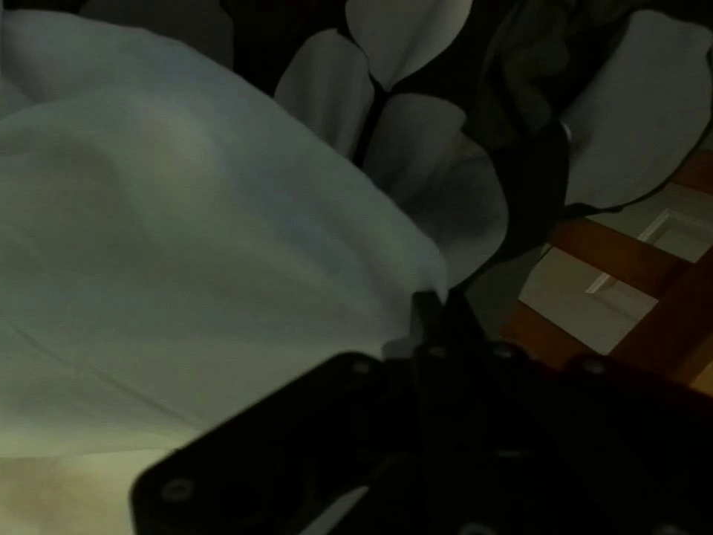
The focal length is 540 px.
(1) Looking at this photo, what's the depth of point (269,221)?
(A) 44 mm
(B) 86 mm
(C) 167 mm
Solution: C
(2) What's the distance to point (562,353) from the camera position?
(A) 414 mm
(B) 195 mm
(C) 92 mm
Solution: A
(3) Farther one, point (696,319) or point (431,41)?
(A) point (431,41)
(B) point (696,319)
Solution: B
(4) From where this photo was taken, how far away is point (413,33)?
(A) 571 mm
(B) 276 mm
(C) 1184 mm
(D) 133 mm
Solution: B
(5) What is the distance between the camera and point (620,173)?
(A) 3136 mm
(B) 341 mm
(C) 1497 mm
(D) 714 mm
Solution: B
